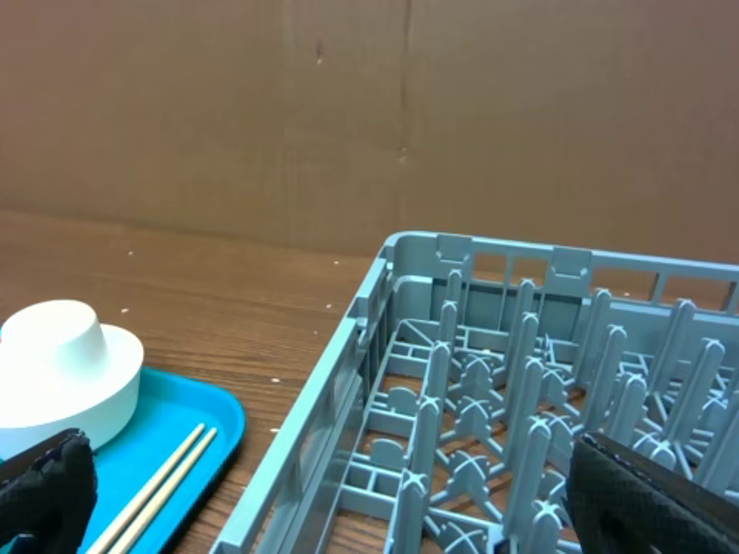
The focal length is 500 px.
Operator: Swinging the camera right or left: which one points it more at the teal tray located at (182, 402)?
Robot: left
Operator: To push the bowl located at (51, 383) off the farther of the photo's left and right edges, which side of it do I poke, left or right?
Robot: left
